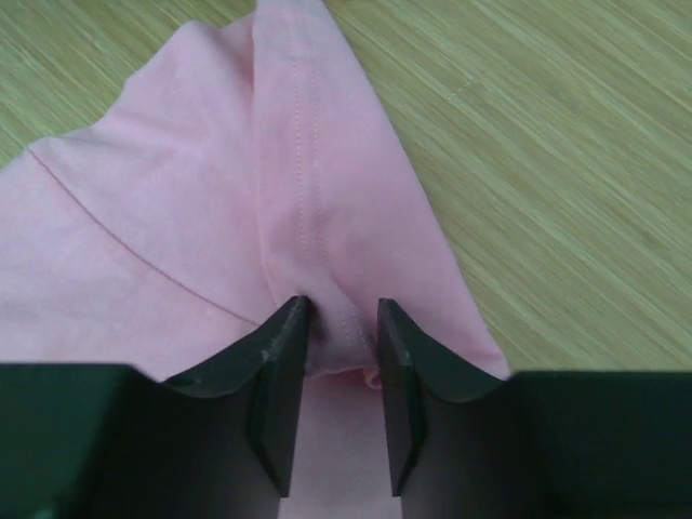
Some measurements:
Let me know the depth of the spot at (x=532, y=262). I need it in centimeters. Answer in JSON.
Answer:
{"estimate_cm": 16.2}
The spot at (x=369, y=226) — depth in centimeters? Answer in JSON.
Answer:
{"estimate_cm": 15.4}
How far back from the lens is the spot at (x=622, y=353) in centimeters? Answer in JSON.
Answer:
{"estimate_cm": 15.5}
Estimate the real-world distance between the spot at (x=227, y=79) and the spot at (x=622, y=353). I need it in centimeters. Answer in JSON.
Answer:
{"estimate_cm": 18.2}
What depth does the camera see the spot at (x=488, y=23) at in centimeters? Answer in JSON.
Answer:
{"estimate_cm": 18.3}
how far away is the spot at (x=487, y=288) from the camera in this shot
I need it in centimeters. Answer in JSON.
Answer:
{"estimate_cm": 15.9}
